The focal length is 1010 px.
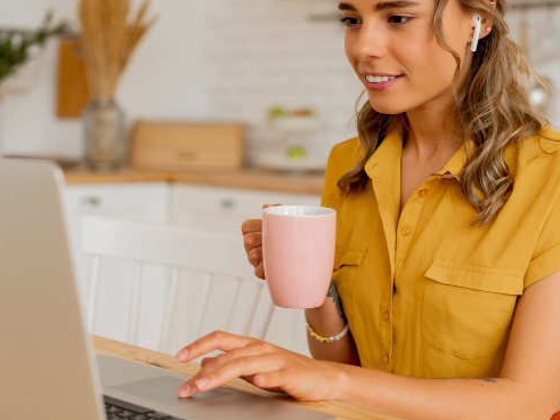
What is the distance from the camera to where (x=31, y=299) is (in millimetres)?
764

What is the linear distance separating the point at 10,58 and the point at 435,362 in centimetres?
248

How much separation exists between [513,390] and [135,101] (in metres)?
3.29

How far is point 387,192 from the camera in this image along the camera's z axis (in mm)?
1452

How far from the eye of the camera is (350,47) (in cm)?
136

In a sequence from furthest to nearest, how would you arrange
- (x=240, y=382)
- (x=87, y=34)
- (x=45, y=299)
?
(x=87, y=34) → (x=240, y=382) → (x=45, y=299)

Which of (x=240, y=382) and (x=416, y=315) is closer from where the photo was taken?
(x=240, y=382)

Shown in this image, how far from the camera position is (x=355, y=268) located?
4.75 feet

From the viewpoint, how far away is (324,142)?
3878mm

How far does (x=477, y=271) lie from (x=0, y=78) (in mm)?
2517

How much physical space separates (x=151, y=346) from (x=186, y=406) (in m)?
2.38

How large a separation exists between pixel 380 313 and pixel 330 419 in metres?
0.48

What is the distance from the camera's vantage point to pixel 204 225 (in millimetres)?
3503

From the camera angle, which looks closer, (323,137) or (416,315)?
(416,315)

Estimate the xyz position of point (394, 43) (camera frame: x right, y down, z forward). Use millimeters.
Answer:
(151, -220, 1333)

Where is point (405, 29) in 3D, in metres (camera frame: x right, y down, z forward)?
(0.17, -0.24, 1.34)

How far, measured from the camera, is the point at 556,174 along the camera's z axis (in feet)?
4.15

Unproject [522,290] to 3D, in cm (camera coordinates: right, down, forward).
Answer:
(30, 10, 122)

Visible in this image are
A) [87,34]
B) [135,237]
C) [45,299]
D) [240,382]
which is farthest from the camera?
[87,34]

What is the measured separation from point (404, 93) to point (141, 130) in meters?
2.80

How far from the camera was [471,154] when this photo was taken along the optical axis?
4.41ft

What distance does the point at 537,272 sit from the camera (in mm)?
1201

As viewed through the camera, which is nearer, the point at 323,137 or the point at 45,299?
the point at 45,299
